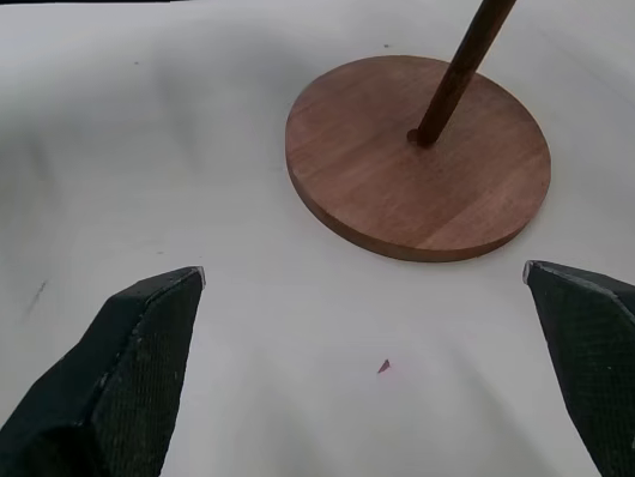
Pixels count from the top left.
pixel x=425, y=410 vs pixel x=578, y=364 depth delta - 8.6 centimeters
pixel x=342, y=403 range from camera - 17.1 centimeters
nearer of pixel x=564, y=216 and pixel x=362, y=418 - pixel x=362, y=418
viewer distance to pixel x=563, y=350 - 8.9 centimeters
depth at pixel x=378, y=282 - 20.5 centimeters
